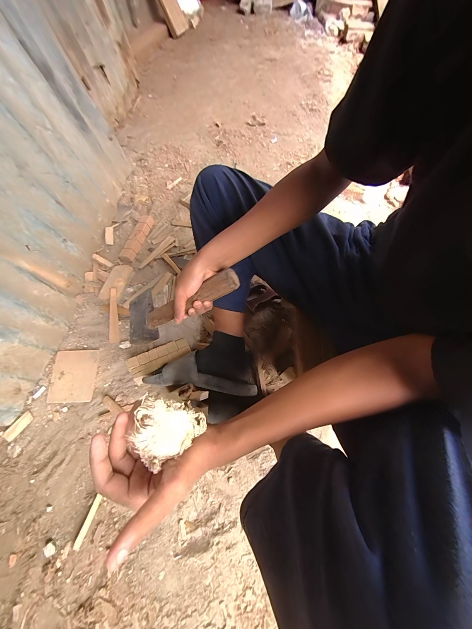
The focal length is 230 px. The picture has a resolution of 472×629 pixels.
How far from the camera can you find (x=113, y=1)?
1.02 m

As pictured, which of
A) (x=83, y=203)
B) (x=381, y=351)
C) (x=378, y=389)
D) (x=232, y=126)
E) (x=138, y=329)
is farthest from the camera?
(x=232, y=126)

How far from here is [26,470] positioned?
56.7cm

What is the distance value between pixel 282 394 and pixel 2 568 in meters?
0.73

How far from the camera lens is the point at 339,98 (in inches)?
43.14

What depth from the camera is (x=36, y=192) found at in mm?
625

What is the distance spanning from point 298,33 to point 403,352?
2.10 m

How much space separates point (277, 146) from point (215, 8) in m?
1.57

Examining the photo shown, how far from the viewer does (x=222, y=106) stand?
1140 mm

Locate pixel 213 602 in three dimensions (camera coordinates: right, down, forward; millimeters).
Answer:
(-42, 538, 439)

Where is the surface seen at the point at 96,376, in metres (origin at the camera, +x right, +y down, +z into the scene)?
(-0.384, 0.171, 0.646)

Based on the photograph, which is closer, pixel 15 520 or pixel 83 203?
pixel 15 520

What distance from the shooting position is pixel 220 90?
117.7 cm

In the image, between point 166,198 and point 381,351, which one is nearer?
point 381,351

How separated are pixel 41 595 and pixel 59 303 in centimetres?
63.5

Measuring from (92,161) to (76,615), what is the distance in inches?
45.22

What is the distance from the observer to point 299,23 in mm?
1486

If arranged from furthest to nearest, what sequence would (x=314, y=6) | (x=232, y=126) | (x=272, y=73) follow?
(x=314, y=6) → (x=272, y=73) → (x=232, y=126)

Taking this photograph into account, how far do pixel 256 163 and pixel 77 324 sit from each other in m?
0.92

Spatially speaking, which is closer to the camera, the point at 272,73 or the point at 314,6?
the point at 272,73

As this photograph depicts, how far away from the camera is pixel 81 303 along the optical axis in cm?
72.2

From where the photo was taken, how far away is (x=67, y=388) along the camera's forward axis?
626mm

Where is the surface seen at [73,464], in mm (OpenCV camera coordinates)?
(-390, 360, 562)
